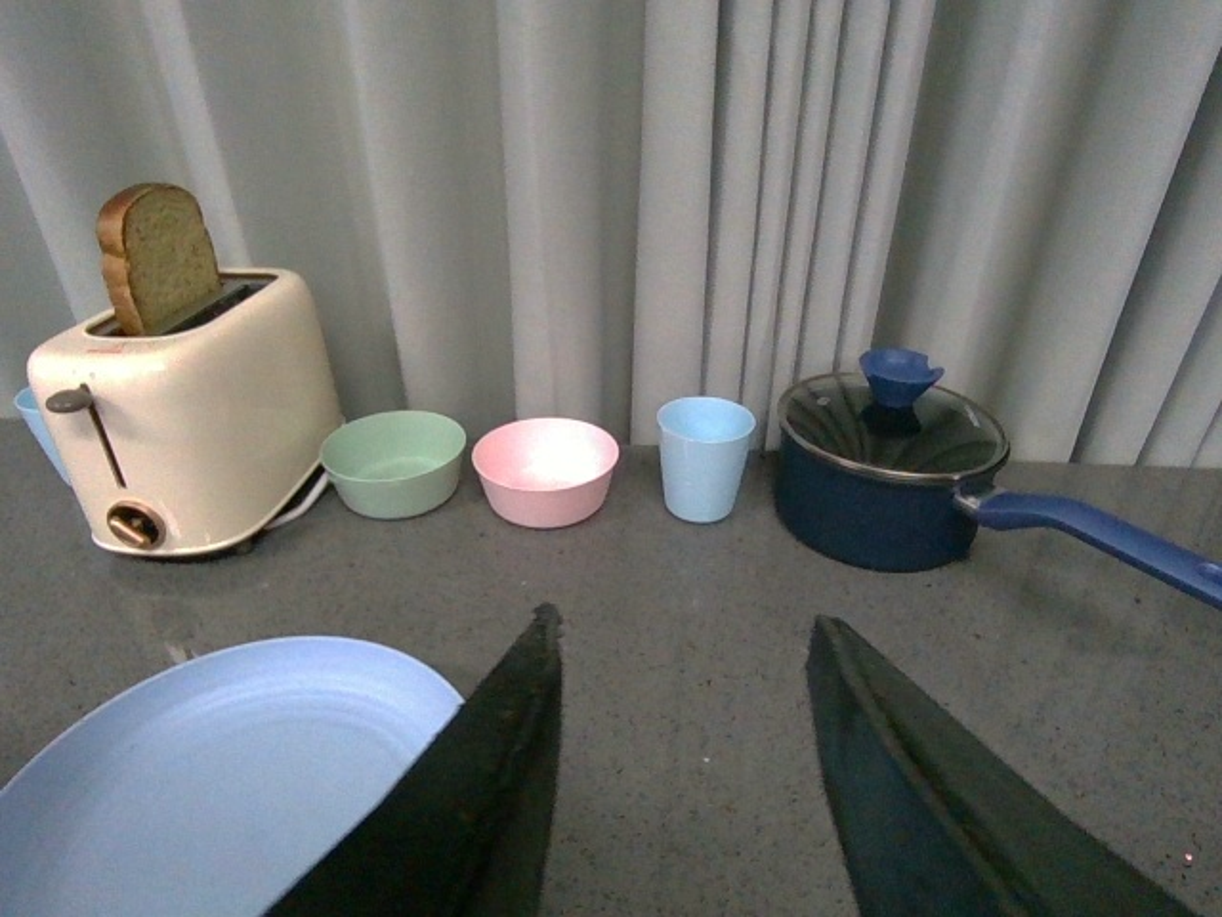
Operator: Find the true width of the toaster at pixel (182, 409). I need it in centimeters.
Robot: 22 cm
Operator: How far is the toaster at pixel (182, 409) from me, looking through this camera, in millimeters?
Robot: 498 mm
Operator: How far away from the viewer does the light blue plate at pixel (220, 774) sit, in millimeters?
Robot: 385 mm
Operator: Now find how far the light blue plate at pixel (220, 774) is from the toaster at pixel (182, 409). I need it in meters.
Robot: 0.24 m
